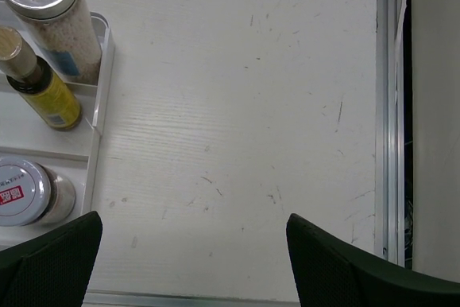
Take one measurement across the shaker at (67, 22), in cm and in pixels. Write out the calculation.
Actual size ~ 5.6 cm
Edge pixels: (37, 44), (87, 9)
Apparent size = sqrt((87 - 37)**2 + (44 - 9)**2) = 61 px
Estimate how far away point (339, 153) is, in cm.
41.6
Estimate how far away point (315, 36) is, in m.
0.432
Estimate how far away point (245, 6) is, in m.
0.423
